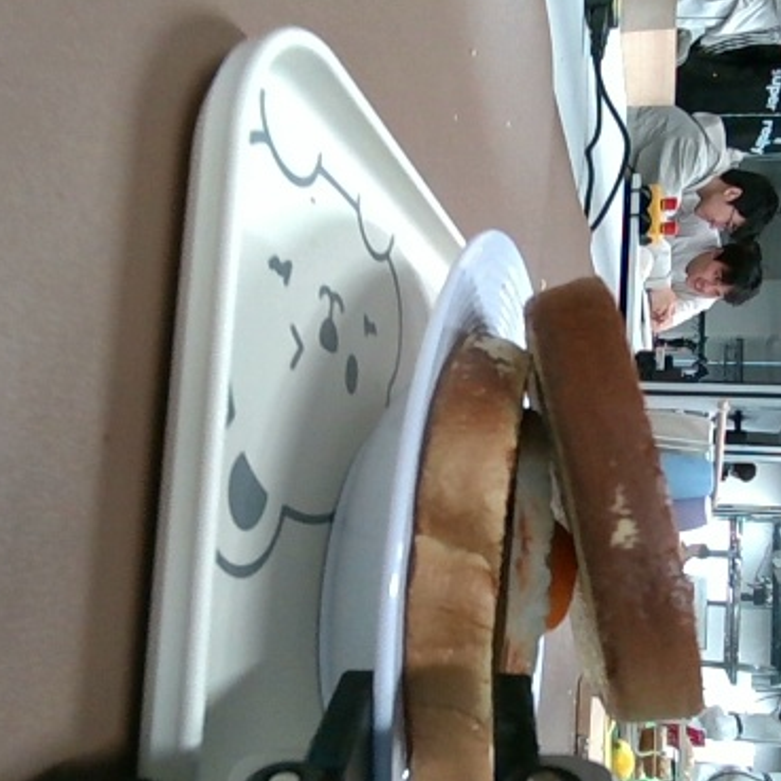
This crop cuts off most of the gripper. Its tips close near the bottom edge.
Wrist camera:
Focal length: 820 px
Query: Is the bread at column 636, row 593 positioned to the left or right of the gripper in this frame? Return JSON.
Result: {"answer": "right"}
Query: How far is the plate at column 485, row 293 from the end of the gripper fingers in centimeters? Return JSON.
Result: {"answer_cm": 11.9}
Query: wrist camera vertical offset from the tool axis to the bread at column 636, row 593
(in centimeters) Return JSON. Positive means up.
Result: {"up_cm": 2.8}
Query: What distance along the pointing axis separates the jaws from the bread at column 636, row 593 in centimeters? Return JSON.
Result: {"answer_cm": 1.2}
